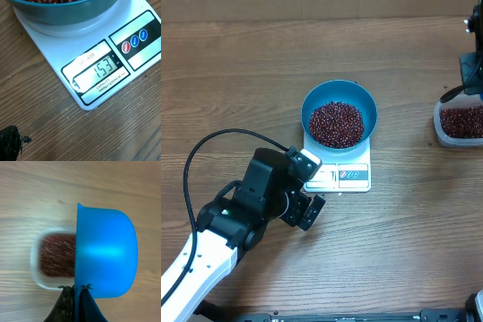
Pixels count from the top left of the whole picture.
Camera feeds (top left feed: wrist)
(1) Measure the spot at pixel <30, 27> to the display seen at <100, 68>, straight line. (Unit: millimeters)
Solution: approximately 103 millimeters
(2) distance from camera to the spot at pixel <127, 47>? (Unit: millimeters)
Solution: approximately 202 millimeters
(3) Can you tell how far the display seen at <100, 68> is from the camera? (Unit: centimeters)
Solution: approximately 20.1 centimeters
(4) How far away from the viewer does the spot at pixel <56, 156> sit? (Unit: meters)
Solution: approximately 0.204 meters
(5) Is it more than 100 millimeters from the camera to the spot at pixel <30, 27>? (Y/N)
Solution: Y
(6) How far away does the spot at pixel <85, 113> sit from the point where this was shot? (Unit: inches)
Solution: approximately 8.3 inches
